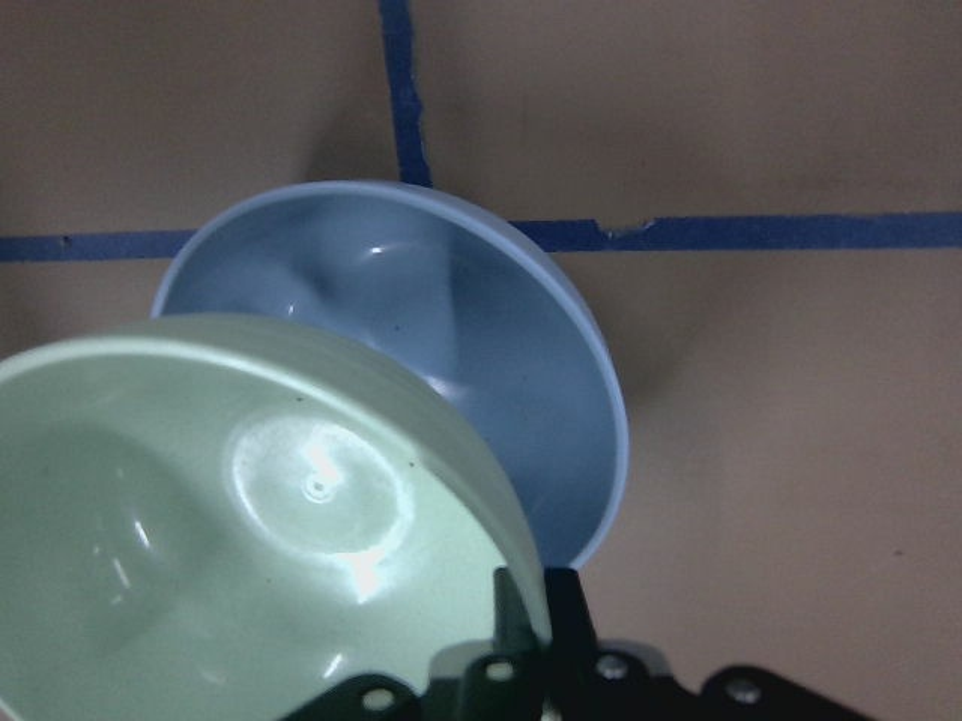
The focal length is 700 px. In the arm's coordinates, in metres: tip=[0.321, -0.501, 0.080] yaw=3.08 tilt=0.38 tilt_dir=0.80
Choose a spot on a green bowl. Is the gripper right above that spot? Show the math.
Green bowl: pixel (251, 517)
Spot straight below the gripper: (576, 454)
Offset right in the image ≈ -0.081 m
Offset up in the image ≈ 0.003 m
Image right, in the arm's axes = (cos(yaw), sin(yaw)) = (cos(3.08), sin(3.08)) = (-0.998, 0.062)
Image up, in the arm's axes = (-sin(yaw), cos(yaw)) = (-0.062, -0.998)
Move = offset right × image right + offset up × image up = -0.081 × (-0.998, 0.062) + 0.003 × (-0.062, -0.998) = (0.081, -0.008) m
Target = tip + move = (0.321, -0.501) + (0.081, -0.008) = (0.402, -0.509) m
Length of the move = √(0.081² + (-0.008)²) = 0.081 m
Lined up (within 0.02 m)? 0.081 ≥ 0.02, so no
